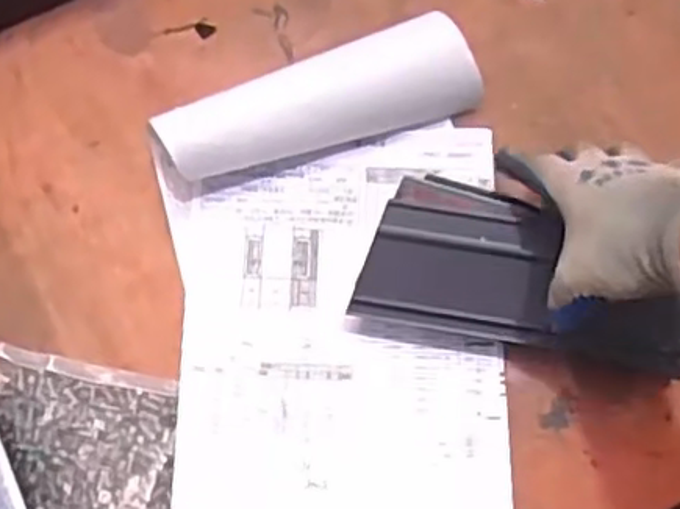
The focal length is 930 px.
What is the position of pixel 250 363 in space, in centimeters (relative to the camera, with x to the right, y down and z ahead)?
(-5.9, 7.2, 61.6)

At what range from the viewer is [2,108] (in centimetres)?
66.3

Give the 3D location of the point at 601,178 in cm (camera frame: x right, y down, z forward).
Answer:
(14.0, -4.1, 49.9)

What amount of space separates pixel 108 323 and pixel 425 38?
0.287 metres

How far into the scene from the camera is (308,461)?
0.595m

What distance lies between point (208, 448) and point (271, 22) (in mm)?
307

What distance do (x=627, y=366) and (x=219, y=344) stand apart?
270 mm

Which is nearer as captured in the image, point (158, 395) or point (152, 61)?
point (158, 395)

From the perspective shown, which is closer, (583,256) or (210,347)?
(583,256)

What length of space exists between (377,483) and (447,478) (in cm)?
4.6

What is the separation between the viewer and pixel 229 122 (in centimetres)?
60.2

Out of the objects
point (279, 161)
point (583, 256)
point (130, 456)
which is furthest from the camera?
point (279, 161)

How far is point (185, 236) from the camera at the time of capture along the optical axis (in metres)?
0.639

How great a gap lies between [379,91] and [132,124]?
0.584 feet

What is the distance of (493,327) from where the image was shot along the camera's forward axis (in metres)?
0.596

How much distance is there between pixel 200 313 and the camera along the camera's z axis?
2.051 ft

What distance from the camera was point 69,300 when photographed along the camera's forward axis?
632 mm

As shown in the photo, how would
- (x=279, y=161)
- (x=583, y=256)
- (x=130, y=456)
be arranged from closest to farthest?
(x=583, y=256)
(x=130, y=456)
(x=279, y=161)

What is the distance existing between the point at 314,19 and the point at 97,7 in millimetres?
159

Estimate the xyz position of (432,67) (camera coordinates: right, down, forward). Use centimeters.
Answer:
(6.1, -12.4, 61.8)

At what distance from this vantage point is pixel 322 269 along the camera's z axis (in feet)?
2.092

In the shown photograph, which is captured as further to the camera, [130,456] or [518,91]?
[518,91]

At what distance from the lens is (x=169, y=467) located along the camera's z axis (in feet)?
1.932
